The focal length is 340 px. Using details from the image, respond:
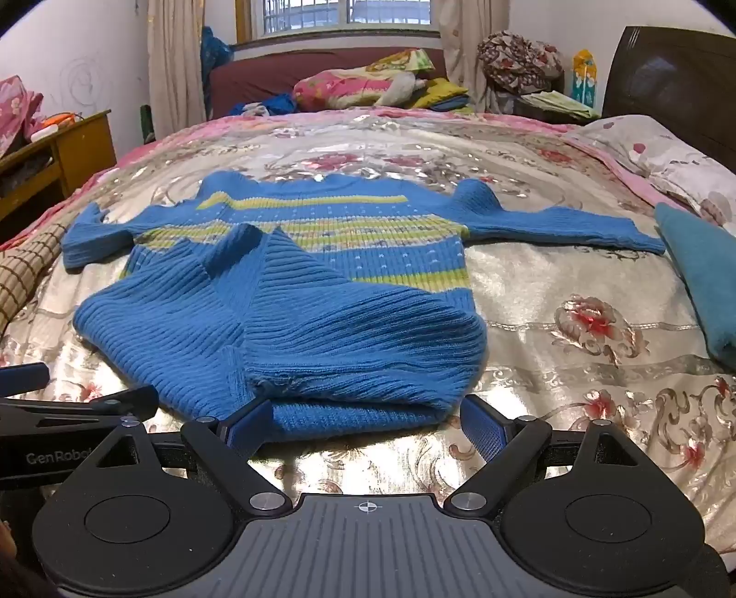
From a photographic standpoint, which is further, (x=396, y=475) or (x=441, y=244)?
(x=441, y=244)

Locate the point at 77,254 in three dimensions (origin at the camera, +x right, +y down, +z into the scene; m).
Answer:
(-0.353, -0.077, 0.298)

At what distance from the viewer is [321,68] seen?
173.0 cm

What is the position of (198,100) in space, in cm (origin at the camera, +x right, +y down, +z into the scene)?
(-118.2, -150.0, 181.4)

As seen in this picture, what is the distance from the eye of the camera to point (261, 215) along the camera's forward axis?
0.358m

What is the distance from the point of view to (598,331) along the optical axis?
236 mm

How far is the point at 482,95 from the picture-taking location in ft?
5.617

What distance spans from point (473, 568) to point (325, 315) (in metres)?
0.177

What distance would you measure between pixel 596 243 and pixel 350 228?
0.276 metres

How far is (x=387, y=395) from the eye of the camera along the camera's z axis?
0.556 feet

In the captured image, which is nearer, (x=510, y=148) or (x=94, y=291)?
(x=94, y=291)

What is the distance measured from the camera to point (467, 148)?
655 millimetres

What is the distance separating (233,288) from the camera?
267mm

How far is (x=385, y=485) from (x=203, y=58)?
8.800 ft

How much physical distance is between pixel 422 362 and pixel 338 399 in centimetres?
5.8

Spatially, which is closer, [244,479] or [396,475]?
[244,479]

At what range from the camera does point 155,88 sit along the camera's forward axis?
1607mm
